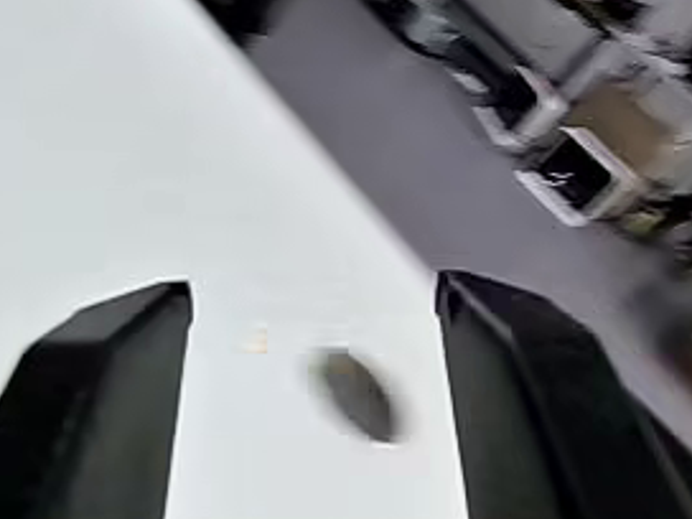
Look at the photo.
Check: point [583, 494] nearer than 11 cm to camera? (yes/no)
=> Yes
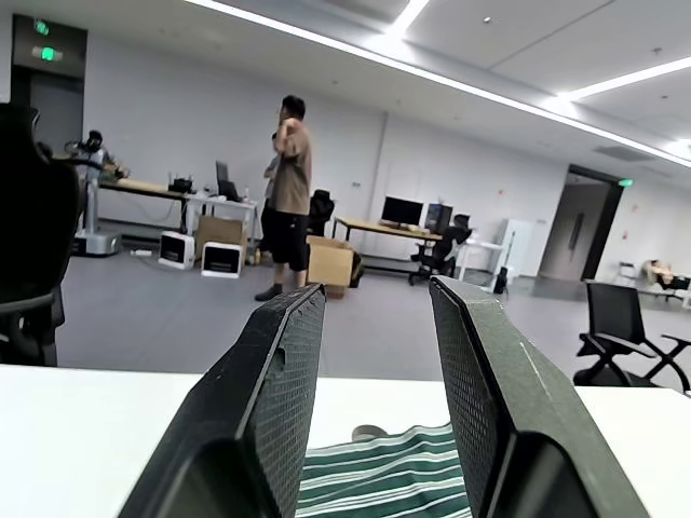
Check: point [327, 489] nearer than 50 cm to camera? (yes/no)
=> Yes
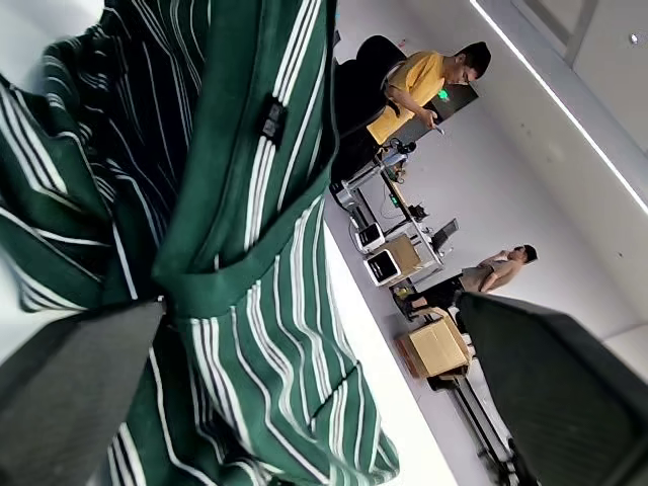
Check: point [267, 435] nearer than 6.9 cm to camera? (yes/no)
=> No
